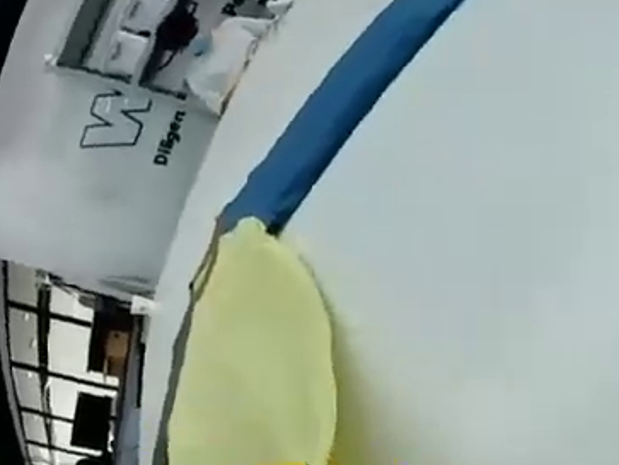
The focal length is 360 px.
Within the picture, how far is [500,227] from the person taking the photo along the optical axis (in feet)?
0.38

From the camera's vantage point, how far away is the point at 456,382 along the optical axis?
4.28 inches

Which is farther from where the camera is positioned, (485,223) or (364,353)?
(364,353)

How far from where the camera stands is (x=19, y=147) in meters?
2.16

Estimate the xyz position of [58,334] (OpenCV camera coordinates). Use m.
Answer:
(-3.005, 1.072, 3.402)

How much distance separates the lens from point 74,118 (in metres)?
2.30

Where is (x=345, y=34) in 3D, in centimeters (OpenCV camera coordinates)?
(3.6, -20.8, 33.2)

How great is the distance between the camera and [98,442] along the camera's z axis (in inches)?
89.61

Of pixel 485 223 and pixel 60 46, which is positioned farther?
pixel 60 46

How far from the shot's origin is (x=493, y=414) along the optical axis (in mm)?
91

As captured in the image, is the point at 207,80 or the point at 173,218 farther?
the point at 173,218

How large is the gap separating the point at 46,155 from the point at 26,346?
264.5 cm

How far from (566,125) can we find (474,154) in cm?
4.4

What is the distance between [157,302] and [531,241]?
121.0 cm

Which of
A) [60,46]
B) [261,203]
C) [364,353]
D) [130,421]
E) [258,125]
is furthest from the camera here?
[130,421]

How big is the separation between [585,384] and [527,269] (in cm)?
4.2

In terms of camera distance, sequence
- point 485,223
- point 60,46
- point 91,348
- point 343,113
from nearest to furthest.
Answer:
point 485,223, point 343,113, point 60,46, point 91,348

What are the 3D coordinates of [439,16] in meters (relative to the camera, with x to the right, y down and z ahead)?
(0.081, -0.144, 0.191)

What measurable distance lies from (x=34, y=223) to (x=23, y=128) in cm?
82.0

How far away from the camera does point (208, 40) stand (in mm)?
1564

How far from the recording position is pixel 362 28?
0.988 feet

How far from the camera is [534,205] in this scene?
106 millimetres

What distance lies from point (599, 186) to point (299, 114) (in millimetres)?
305
